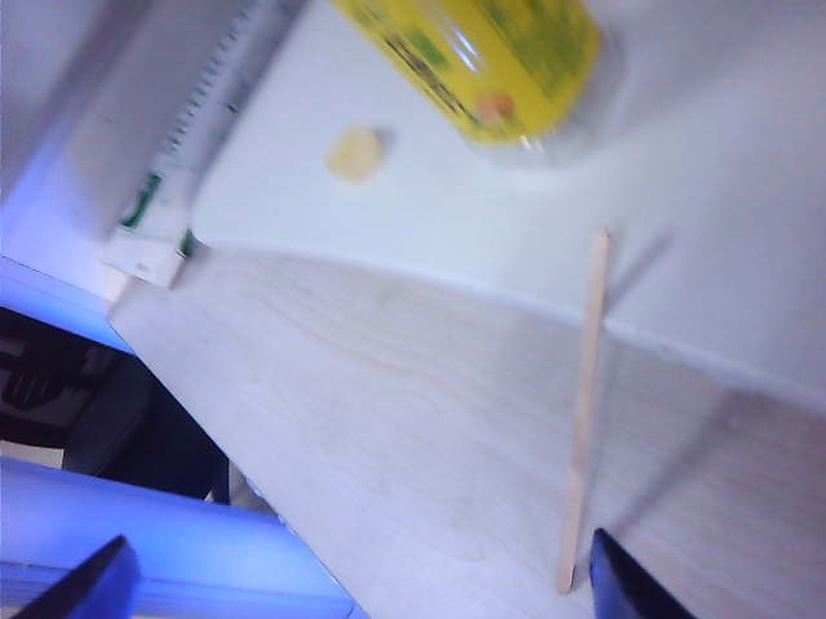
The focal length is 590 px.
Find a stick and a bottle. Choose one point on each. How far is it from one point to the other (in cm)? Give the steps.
Stick: pixel (584, 413), depth ≈ 24.3 cm
Bottle: pixel (491, 58), depth ≈ 19.3 cm
Difference across the image ≈ 13.3 cm
Depth difference = 24.3 − 19.3 = 5.0 cm
Straight-line distance = √(difference across the image² + depth difference²) = √(13.3² + 5.0²) = 14.2 cm
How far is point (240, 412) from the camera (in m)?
0.429
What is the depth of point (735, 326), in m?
0.165
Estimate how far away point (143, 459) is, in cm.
118.8
